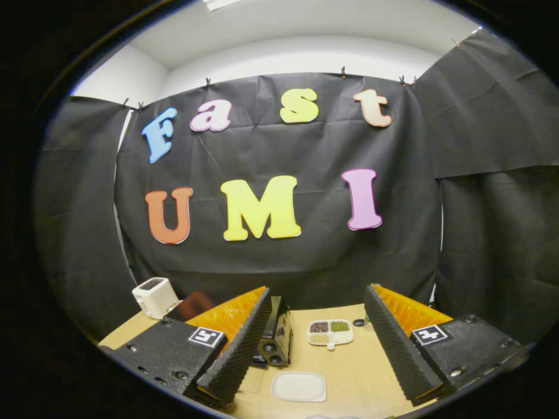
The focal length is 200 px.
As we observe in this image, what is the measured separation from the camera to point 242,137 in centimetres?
84.5

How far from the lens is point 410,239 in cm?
73.3

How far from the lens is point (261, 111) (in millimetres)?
842

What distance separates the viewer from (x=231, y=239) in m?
0.83

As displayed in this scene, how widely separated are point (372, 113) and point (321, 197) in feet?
1.97

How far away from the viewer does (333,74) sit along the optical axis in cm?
82.4

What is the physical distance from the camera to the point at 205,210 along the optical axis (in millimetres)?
837

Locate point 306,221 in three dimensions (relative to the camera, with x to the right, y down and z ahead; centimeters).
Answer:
(11.4, 5.8, 80.3)

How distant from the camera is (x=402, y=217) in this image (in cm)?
74.7

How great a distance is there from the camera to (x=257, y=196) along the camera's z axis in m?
0.84

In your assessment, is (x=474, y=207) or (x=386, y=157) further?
(x=386, y=157)

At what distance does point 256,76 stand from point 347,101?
1.843 feet

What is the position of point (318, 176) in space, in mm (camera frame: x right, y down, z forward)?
(168, -166, 810)

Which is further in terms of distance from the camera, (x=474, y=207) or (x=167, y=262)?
(x=167, y=262)

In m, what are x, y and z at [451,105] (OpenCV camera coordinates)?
(0.776, -0.590, 0.473)

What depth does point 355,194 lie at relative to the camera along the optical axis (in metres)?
0.77

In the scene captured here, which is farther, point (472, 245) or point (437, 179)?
point (437, 179)

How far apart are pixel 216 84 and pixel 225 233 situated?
0.98 metres

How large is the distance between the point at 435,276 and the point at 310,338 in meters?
0.77

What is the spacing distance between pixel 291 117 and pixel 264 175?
0.36 meters

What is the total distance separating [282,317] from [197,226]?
587mm
